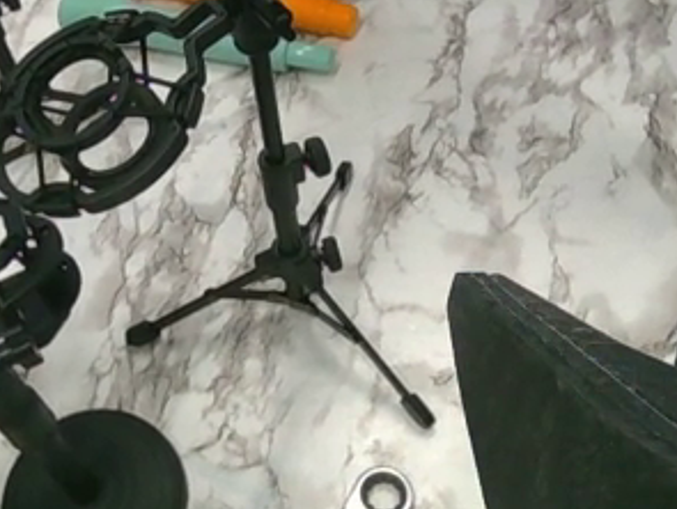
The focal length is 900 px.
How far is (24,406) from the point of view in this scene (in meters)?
0.408

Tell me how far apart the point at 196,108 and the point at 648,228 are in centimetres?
37.3

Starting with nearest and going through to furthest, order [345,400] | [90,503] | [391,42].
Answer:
[90,503] < [345,400] < [391,42]

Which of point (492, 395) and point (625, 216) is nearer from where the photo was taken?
point (492, 395)

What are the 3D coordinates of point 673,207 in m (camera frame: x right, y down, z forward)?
(0.221, -0.033, 0.626)

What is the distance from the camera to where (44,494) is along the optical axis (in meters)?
0.517

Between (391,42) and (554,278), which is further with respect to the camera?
(391,42)

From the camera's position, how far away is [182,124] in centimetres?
35.2

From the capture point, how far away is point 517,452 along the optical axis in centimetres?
12.3

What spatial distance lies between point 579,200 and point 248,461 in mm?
284

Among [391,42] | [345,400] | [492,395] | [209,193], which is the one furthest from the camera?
[391,42]

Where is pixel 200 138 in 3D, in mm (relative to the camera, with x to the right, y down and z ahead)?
(-106, -89, 681)

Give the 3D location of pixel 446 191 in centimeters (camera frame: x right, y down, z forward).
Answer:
(7.4, -4.5, 64.2)

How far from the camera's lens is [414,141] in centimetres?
66.8

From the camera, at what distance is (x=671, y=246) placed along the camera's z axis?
1.998 feet

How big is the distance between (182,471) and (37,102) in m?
0.259

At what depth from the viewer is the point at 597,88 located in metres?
0.687

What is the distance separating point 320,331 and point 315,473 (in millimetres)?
93

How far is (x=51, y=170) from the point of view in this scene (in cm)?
37.6

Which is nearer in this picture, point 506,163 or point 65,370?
point 65,370

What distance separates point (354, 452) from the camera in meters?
0.543

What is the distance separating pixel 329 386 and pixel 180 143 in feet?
0.827

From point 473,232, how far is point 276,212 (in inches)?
6.95
